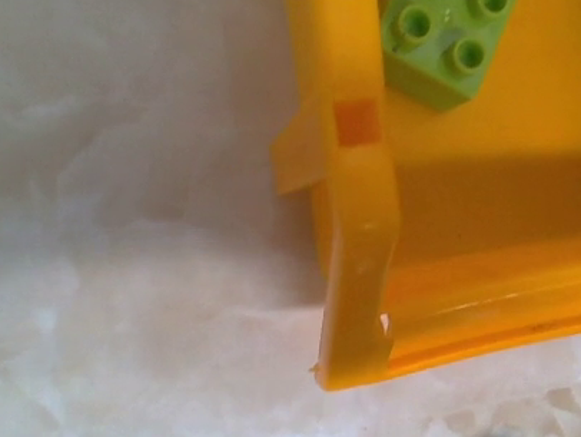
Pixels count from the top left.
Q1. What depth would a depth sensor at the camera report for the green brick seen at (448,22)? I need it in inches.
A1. 5.9 inches.

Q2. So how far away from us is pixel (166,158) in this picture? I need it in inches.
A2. 6.2 inches.

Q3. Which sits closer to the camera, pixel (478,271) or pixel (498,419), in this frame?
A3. Pixel (478,271).

